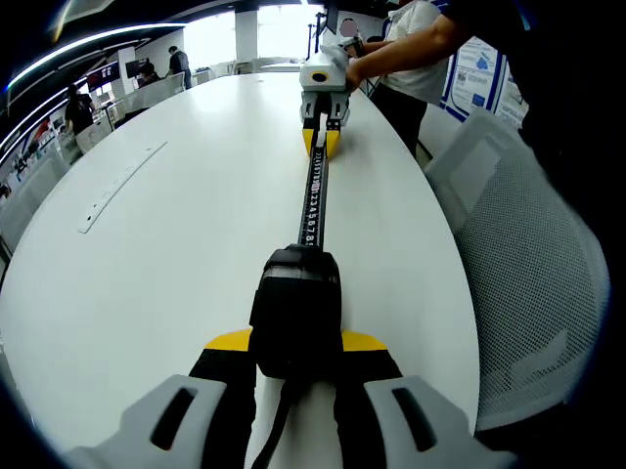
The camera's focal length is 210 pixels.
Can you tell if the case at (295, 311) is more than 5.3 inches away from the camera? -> No
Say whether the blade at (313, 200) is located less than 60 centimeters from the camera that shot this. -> Yes
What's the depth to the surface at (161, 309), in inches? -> Close to 6.2 inches.
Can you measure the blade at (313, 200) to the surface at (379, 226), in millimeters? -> I'd say 86 millimeters.
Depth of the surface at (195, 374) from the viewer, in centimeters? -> About 6.1 centimeters.
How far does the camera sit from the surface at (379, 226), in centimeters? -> Roughly 24.2 centimeters.
